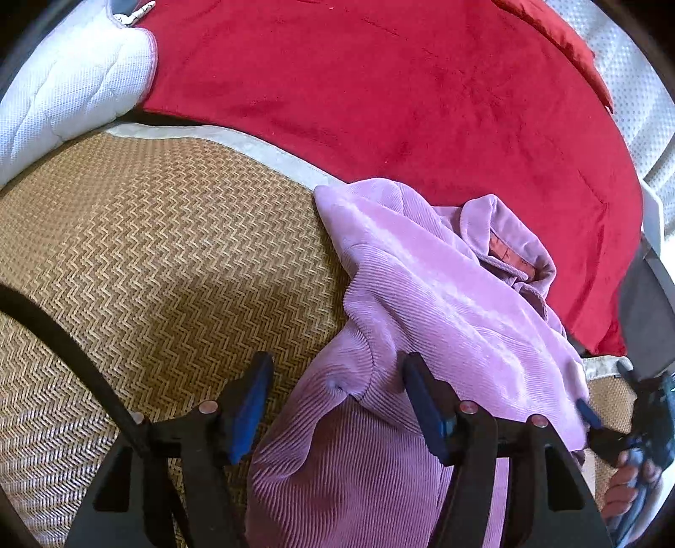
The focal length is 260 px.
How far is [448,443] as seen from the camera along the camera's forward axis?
0.066 meters

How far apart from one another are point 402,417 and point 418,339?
42 millimetres

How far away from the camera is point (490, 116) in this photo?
291mm

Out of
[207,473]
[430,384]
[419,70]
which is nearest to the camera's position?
[207,473]

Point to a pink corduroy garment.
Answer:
(422,287)

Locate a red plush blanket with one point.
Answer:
[380,84]

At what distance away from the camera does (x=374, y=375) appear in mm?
119

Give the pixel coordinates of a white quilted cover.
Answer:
[72, 84]

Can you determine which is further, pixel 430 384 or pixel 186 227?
pixel 186 227

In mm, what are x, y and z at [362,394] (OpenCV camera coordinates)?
(12, 53, 118)

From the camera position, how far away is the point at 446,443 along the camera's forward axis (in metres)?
0.066

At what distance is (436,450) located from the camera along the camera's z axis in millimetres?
70

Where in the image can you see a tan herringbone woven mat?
[148,253]

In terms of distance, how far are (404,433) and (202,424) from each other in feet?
0.333

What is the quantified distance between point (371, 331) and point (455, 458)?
0.251ft

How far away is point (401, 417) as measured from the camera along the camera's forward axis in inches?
4.56

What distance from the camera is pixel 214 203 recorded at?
0.202 m

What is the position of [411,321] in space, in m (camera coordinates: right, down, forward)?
(0.039, 0.019, 0.131)

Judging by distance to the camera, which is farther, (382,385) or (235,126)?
(235,126)

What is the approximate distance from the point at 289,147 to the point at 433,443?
1.207 feet

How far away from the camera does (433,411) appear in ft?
0.257
